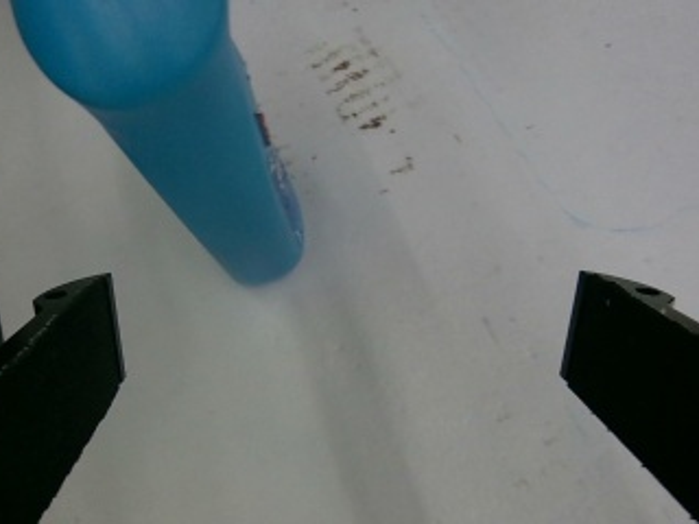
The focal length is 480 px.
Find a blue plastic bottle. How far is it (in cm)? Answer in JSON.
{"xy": [138, 57], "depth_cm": 10.4}
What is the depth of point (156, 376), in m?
0.244
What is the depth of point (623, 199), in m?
0.241
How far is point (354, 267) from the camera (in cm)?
24.9
